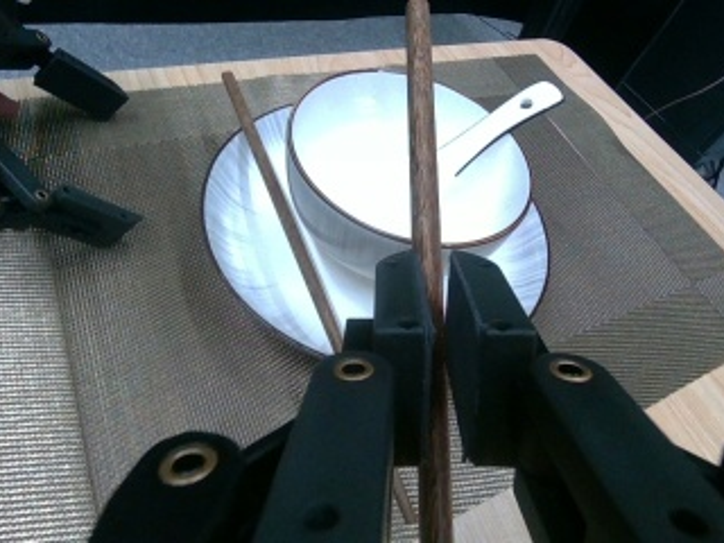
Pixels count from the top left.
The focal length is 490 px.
Query: In the actual world, the spot at (x=661, y=177) is how far from the spot at (x=582, y=191)?
(A) 3.3 inches (B) 0.9 inches (C) 6.1 inches (D) 1.7 inches
Result: (A) 3.3 inches
Query: Which is nearer in depth, the spot at (x=59, y=111) or the spot at (x=546, y=489)?
(A) the spot at (x=546, y=489) (B) the spot at (x=59, y=111)
Result: (A) the spot at (x=546, y=489)
Query: Give the 3D distance separating the spot at (x=59, y=111) and the spot at (x=639, y=292).
(A) 22.3 inches (B) 9.3 inches (C) 6.0 inches (D) 14.4 inches
Result: (D) 14.4 inches
Query: how far is it the spot at (x=546, y=489) to the spot at (x=23, y=127)
(A) 20.0 inches (B) 12.8 inches
Result: (B) 12.8 inches
Query: am i right that the spot at (x=23, y=127) is further from camera than the spot at (x=193, y=73)
(A) Yes (B) No
Result: (B) No
Query: closer one? the spot at (x=661, y=177) / the spot at (x=639, y=292)
(A) the spot at (x=639, y=292) (B) the spot at (x=661, y=177)
Result: (A) the spot at (x=639, y=292)
